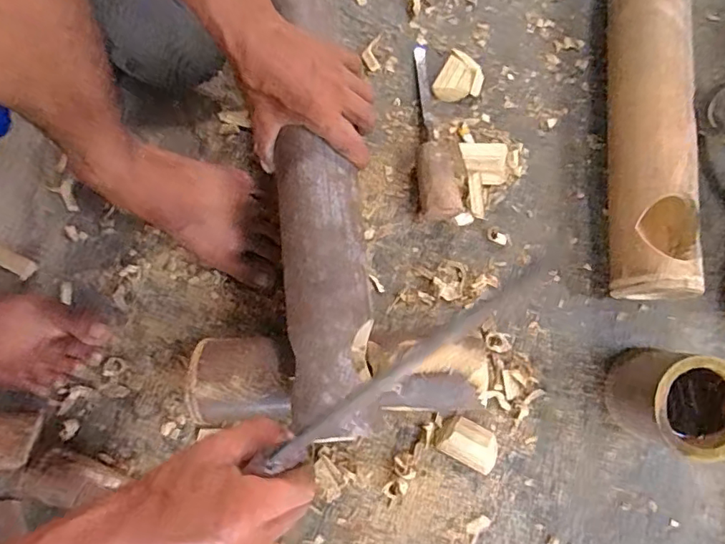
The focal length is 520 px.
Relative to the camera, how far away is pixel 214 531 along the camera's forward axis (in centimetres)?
30.1

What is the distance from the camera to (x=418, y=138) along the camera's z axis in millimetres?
588

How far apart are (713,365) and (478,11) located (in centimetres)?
46.5

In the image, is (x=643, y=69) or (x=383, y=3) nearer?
(x=643, y=69)

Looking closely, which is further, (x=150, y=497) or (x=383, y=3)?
(x=383, y=3)

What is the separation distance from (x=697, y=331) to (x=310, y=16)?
52.5 centimetres

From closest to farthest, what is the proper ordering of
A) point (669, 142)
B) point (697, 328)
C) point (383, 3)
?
point (669, 142) < point (697, 328) < point (383, 3)

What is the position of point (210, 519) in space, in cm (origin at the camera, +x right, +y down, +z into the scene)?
(-8.7, 14.2, 30.4)

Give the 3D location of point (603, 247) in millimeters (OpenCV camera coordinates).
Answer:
(269, -27, 562)

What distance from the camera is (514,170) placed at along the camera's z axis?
578 millimetres

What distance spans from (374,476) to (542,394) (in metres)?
0.193

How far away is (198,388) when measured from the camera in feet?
1.616

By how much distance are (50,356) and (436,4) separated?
0.576 m

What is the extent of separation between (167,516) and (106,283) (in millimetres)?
327

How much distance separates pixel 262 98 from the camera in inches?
18.06

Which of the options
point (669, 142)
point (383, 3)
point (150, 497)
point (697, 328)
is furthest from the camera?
point (383, 3)

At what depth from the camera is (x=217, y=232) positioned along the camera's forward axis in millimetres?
533

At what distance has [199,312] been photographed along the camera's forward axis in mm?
563

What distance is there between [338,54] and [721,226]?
461 millimetres

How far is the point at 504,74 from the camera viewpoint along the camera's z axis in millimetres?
599

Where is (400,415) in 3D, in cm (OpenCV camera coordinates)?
(4.0, 14.7, 53.3)

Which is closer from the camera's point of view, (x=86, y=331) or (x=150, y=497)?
(x=150, y=497)

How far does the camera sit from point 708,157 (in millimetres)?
570
